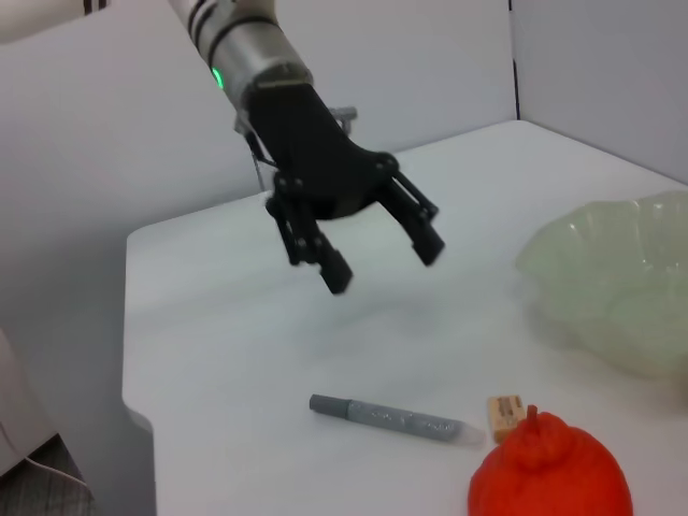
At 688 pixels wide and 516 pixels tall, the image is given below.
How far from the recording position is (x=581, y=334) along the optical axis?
480mm

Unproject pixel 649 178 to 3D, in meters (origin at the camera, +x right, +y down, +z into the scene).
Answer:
(0.331, -0.090, 0.729)

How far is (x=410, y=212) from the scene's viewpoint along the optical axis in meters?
0.438

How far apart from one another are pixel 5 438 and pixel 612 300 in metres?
1.572

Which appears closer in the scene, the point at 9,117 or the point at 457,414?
the point at 457,414

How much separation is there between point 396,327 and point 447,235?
0.567ft

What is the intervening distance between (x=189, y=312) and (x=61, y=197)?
31.9cm

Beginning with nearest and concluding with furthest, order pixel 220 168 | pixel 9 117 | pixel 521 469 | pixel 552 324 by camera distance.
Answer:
pixel 521 469
pixel 552 324
pixel 9 117
pixel 220 168

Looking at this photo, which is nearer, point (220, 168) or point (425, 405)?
point (425, 405)

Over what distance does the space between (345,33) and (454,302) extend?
46.2 cm

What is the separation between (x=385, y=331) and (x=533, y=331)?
4.84 inches

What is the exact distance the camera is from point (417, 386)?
490 mm

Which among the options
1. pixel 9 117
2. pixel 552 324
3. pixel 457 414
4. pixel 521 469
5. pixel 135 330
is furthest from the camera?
pixel 9 117

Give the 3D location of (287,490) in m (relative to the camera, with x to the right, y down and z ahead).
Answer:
(-0.041, 0.150, 0.424)

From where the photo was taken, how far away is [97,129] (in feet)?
2.731

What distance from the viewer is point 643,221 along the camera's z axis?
56.3cm

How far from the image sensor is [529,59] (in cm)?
92.2

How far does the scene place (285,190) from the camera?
16.10 inches

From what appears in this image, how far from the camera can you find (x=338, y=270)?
1.320 feet

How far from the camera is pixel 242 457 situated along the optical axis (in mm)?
459

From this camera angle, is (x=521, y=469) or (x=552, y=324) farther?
(x=552, y=324)

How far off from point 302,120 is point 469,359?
0.224 meters

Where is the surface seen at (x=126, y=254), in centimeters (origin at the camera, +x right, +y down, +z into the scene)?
(-28.2, -0.7, 82.1)
